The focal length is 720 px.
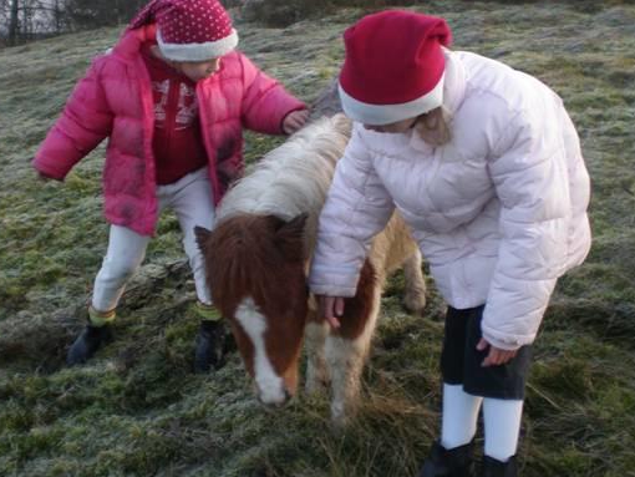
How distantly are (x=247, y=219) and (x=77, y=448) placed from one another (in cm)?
145

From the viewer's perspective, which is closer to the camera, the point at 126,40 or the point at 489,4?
the point at 126,40

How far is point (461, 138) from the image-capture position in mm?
2061

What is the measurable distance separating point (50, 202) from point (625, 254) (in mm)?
4688

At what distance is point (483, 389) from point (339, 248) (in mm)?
659

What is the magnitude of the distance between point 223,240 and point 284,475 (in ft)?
3.17

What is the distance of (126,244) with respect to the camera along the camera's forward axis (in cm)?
358

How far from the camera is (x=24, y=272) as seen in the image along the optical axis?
16.8ft

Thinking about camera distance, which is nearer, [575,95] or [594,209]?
[594,209]

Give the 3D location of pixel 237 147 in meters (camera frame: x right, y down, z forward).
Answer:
(-0.41, -0.46, 3.63)

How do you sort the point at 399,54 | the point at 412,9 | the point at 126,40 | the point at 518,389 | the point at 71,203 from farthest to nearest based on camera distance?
the point at 412,9 → the point at 71,203 → the point at 126,40 → the point at 518,389 → the point at 399,54

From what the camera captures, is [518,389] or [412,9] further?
[412,9]

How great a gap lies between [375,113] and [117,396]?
2.24 m

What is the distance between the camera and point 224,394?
135 inches

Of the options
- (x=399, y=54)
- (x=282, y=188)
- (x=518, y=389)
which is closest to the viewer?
(x=399, y=54)

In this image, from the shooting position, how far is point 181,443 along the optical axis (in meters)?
3.13

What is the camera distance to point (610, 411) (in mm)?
2794

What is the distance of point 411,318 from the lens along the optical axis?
3809 mm

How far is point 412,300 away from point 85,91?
6.59ft

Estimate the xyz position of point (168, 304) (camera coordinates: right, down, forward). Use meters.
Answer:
(-0.89, 0.39, 4.30)

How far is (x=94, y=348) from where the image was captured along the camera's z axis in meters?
3.97

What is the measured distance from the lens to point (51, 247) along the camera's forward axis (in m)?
5.43

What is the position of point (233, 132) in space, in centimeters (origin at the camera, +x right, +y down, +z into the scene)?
(-42, -53, 358)
